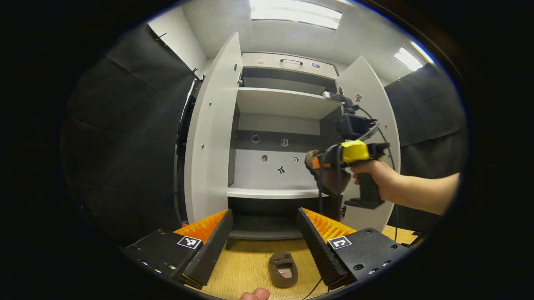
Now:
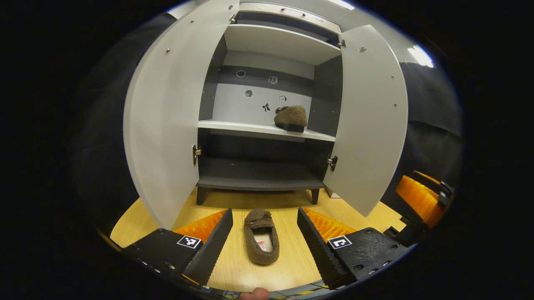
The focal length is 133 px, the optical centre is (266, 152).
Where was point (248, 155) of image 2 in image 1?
[269, 211]
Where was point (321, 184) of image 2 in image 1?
hidden
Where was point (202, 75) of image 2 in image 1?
[227, 152]
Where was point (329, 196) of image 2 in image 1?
hidden
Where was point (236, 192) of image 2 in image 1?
[261, 243]
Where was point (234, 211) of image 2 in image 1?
[260, 257]
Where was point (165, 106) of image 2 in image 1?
[209, 190]
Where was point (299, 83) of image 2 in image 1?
[307, 141]
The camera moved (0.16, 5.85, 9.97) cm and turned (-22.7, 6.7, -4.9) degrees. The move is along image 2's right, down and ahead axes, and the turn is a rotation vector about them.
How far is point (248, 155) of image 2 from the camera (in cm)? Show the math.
Match in image 1: (269, 211)
Lens distortion: too large to triangulate
Estimated depth ~ 65.5 cm
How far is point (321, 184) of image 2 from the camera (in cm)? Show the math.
Match in image 1: hidden, so can't triangulate
Estimated depth ~ 43.7 cm
